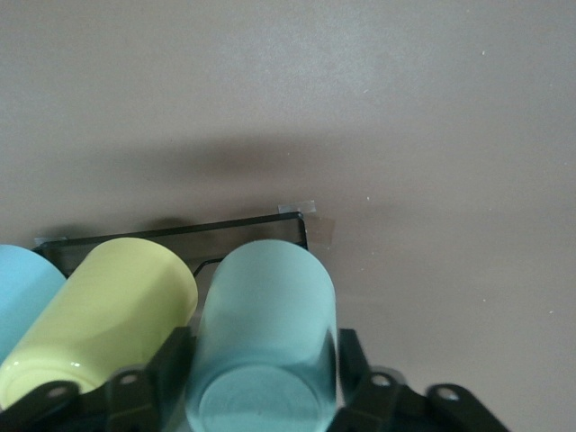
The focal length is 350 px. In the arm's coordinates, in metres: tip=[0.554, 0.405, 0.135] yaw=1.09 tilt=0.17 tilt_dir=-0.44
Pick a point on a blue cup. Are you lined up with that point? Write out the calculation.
Blue cup: at (263, 375)
Going straight down, the gripper lands at: (267, 344)
Gap right in the picture ≈ 0.001 m
Gap up in the picture ≈ 0.021 m (as if seen from straight overhead; perspective puts the point's pixel below the landing spot)
Picture right, in the arm's axes = (cos(yaw), sin(yaw)) = (cos(1.09), sin(1.09)) = (0.462, 0.887)
Picture up, in the arm's axes = (-sin(yaw), cos(yaw)) = (-0.887, 0.462)
Move = gap right × picture right + gap up × picture up = 0.001 × (0.462, 0.887) + 0.021 × (-0.887, 0.462) = (-0.018, 0.011) m
Goal = tip + move = (0.554, 0.405) + (-0.018, 0.011) = (0.536, 0.416) m
Distance to move = √((-0.018)² + 0.011²) = 0.021 m
Lined up (within 0.02 m)? 0.021 ≥ 0.02, so no
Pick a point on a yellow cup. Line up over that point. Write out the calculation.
Yellow cup: at (119, 306)
Going straight down, the gripper lands at: (267, 344)
Gap right in the picture ≈ -0.070 m
Gap up in the picture ≈ 0.019 m
Picture right, in the arm's axes = (cos(yaw), sin(yaw)) = (cos(1.09), sin(1.09)) = (0.462, 0.887)
Picture up, in the arm's axes = (-sin(yaw), cos(yaw)) = (-0.887, 0.462)
Move = gap right × picture right + gap up × picture up = -0.070 × (0.462, 0.887) + 0.019 × (-0.887, 0.462) = (-0.049, -0.053) m
Goal = tip + move = (0.554, 0.405) + (-0.049, -0.053) = (0.505, 0.352) m
Distance to move = √((-0.049)² + (-0.053)²) = 0.072 m
Lined up before the move (within 0.02 m)? 0.072 ≥ 0.02, so no
